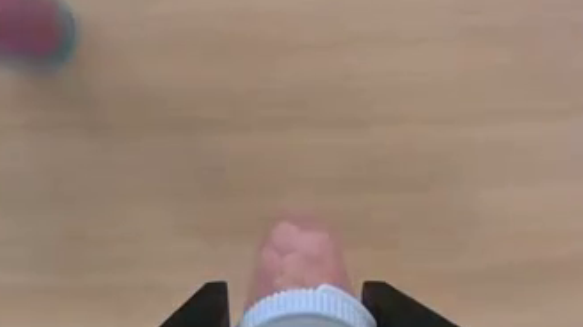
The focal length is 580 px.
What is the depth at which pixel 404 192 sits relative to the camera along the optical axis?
0.548 feet

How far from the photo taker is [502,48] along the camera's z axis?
6.44 inches

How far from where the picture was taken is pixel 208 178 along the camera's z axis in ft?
0.540

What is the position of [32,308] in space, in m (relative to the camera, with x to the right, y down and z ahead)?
(-0.078, 0.044, 0.167)

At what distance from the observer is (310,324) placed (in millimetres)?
90

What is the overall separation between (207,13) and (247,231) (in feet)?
0.202

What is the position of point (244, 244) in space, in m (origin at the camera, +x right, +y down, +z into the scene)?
(-0.014, 0.024, 0.167)

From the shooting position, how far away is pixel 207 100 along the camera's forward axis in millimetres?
162

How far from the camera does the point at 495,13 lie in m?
0.162

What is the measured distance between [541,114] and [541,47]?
1.8 centimetres

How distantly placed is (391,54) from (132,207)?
0.084m

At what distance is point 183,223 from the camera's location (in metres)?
0.166

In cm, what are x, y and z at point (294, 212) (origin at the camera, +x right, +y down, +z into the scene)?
(0.0, 1.4, 16.6)

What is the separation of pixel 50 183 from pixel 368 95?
0.094 metres

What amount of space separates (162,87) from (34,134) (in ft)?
0.129

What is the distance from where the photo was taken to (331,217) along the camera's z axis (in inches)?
6.57

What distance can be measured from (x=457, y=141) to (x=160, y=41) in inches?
3.42

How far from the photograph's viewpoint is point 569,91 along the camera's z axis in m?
0.165
